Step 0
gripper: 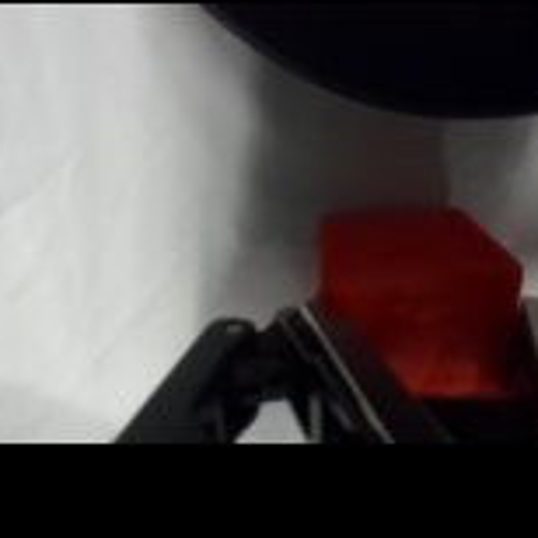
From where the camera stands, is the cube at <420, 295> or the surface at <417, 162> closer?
The cube at <420, 295>.

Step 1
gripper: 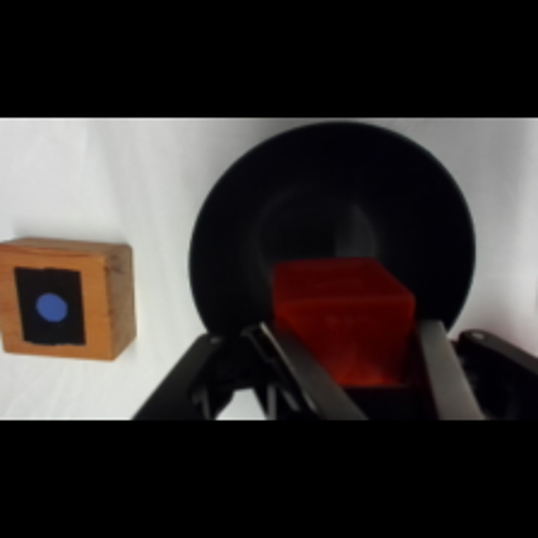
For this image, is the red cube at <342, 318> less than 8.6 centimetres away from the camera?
No.

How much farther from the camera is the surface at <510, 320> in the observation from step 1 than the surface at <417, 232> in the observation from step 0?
11.8 centimetres.

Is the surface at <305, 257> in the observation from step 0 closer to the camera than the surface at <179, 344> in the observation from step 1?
Yes.

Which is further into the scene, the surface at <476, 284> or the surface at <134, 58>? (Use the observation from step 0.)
The surface at <134, 58>.

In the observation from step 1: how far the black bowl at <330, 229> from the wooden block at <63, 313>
21.5 centimetres.

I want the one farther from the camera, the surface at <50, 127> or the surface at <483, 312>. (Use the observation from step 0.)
The surface at <50, 127>.

